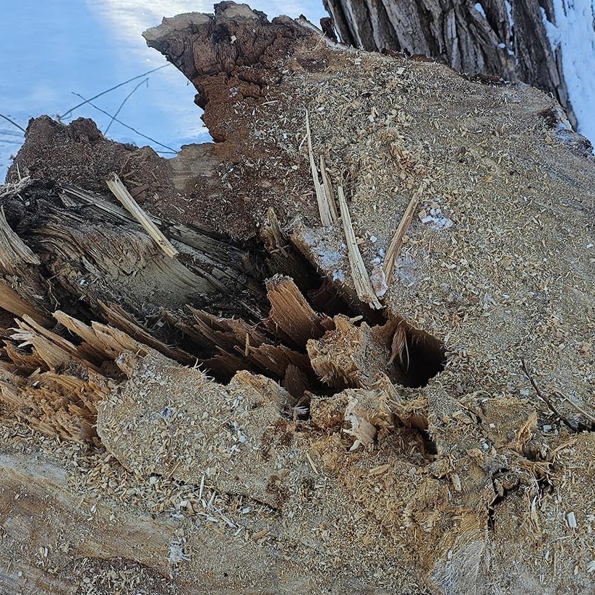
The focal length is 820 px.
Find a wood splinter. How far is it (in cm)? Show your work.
Pixel: (356, 257)
Edge pixels: (337, 188), (373, 309)
Size in the image = √((373 − 337)² + (309 − 188)²) = 126 px
Real size ≈ 17.1 cm
Depth = focal length × real size ÷ size in the image = 820 × 17.1 ÷ 126 = 111.3 cm
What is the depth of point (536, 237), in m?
1.155
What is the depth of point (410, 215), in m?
1.169
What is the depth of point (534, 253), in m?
1.139
